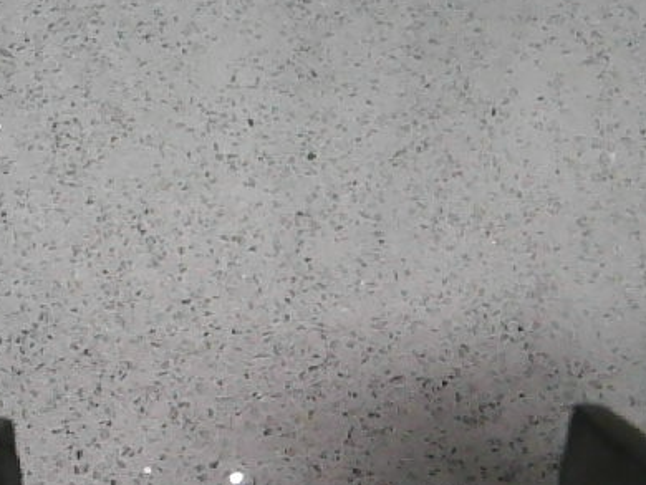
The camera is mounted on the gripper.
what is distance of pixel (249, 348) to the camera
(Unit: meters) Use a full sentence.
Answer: Pixel (249, 348) has a depth from the camera of 0.276 meters.
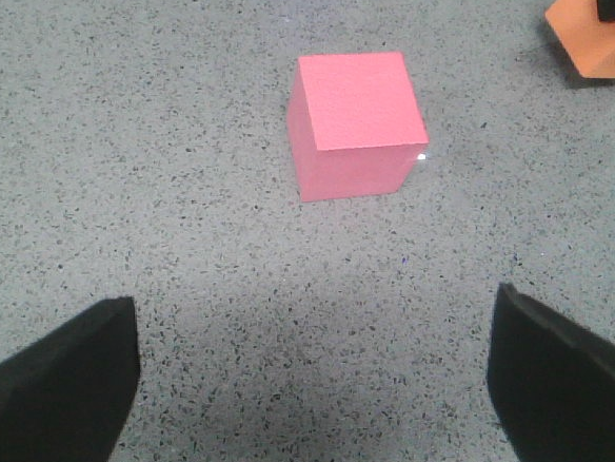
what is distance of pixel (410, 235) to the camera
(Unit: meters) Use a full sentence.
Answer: Pixel (410, 235) has a depth from the camera of 0.304 meters.
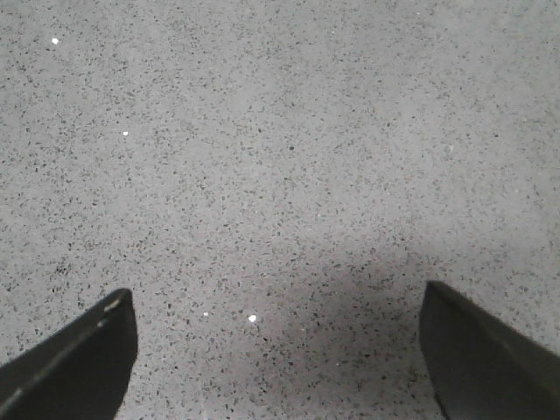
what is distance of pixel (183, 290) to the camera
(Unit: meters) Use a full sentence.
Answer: Pixel (183, 290) has a depth from the camera of 0.267 meters.
